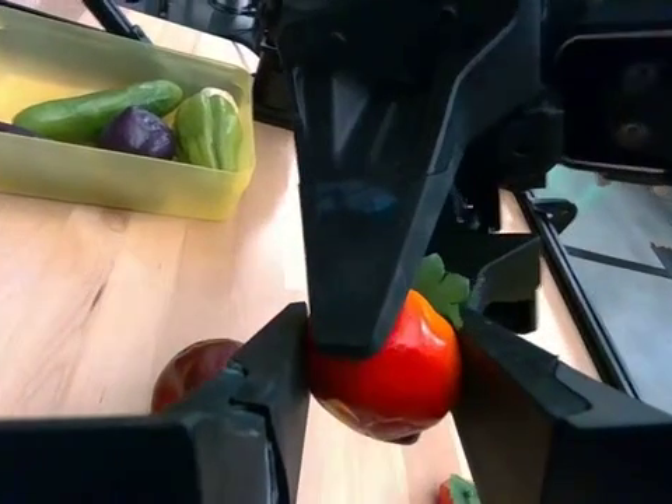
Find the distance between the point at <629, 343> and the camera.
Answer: 77.8 in
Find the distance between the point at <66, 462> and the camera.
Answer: 1.4 in
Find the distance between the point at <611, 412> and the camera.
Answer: 2.3 in
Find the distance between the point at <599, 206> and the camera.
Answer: 109.8 in
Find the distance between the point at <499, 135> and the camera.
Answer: 5.6 in
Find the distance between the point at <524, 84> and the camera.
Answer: 4.2 in
